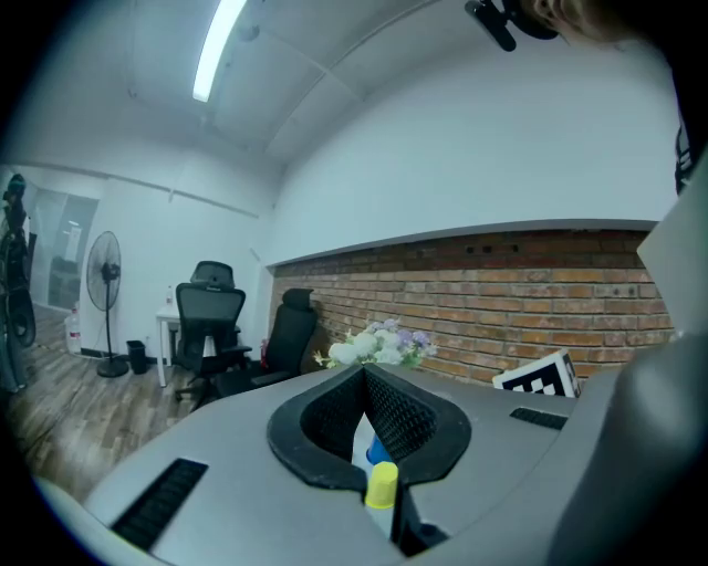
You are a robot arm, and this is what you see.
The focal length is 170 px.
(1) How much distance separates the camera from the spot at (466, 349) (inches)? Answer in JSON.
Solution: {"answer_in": 24.4}
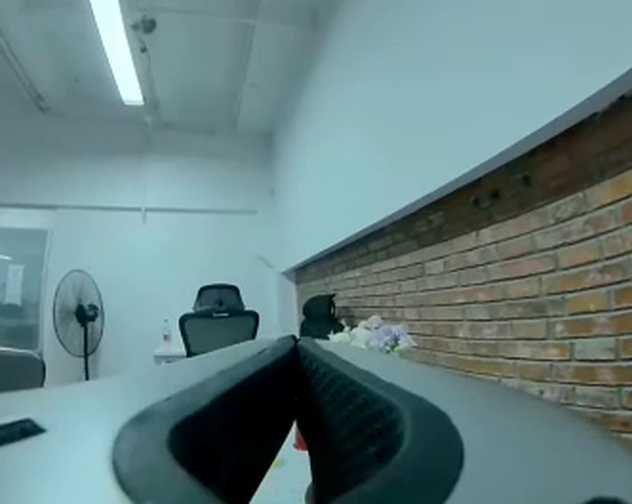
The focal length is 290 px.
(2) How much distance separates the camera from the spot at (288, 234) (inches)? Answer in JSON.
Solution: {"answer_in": 105.0}
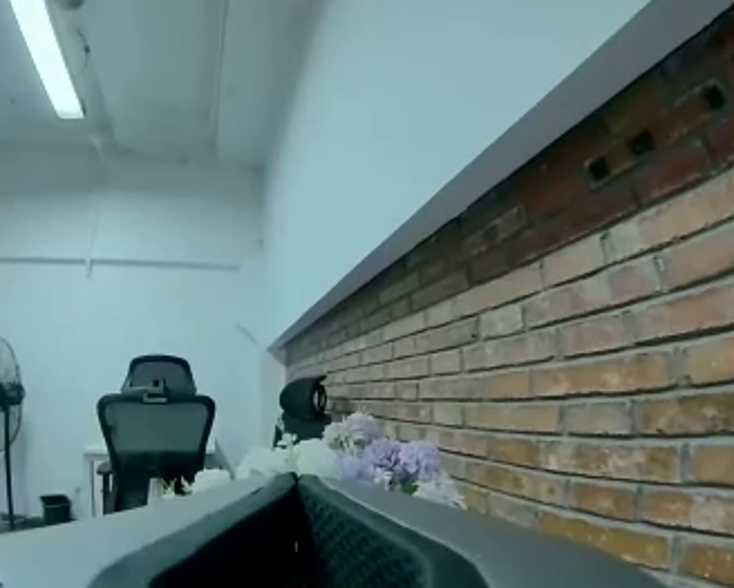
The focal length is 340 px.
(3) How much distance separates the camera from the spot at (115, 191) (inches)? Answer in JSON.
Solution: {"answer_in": 93.9}
